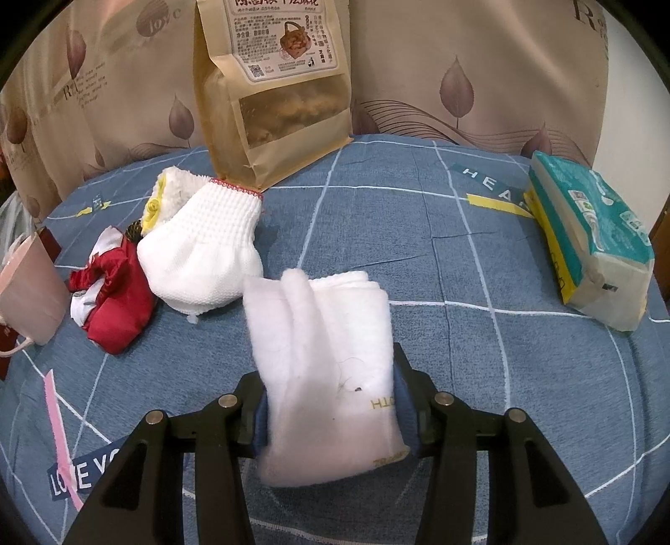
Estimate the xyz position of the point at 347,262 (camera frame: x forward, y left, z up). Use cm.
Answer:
(16.5, -0.9, 1.3)

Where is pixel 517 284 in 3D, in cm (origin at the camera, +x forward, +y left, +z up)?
(14.6, -12.8, -0.1)

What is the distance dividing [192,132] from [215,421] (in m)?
0.474

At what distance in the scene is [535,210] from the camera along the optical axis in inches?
7.54

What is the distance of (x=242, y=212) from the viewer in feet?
0.500

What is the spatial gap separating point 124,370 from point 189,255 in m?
0.091

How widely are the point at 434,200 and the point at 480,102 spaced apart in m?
0.225

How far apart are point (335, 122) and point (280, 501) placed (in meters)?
0.346

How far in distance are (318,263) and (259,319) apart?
2.64 inches

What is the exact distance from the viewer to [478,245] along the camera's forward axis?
172mm

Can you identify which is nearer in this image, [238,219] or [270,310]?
[270,310]

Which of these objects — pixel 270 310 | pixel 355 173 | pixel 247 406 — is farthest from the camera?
pixel 355 173

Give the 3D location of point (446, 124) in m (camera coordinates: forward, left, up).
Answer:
(0.299, -0.166, 0.232)

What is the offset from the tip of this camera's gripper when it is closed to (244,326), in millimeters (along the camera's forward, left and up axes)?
(10, 52, 12)

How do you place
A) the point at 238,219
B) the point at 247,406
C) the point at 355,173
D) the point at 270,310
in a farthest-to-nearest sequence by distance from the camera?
the point at 355,173, the point at 238,219, the point at 270,310, the point at 247,406

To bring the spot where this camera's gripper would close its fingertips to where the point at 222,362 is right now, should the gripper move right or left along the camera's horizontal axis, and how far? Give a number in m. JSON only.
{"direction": "left", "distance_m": 0.061}

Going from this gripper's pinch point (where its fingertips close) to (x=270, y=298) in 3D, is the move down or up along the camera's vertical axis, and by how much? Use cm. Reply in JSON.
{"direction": "up", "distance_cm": 2.9}

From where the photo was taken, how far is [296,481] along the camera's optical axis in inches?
2.88

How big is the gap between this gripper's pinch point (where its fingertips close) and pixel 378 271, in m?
0.060

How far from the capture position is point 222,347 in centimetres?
13.2

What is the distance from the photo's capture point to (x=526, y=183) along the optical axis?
0.767ft

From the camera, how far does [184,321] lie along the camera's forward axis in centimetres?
14.3

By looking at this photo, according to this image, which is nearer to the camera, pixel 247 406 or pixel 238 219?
pixel 247 406

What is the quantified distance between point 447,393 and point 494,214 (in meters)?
0.193

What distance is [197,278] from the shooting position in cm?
13.3

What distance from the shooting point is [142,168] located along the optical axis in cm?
34.6
